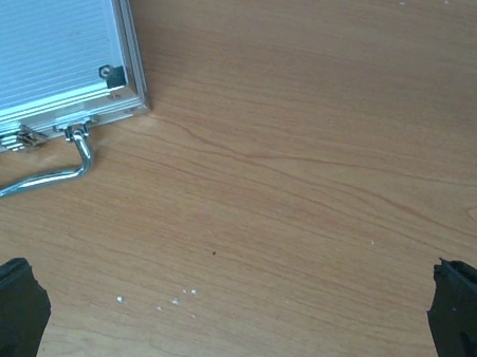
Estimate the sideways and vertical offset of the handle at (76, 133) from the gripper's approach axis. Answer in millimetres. 123 millimetres left / 63 millimetres down
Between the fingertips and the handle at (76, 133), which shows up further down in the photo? the fingertips
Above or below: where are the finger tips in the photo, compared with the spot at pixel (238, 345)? above
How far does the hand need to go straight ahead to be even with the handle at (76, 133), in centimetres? 21.1 centimetres
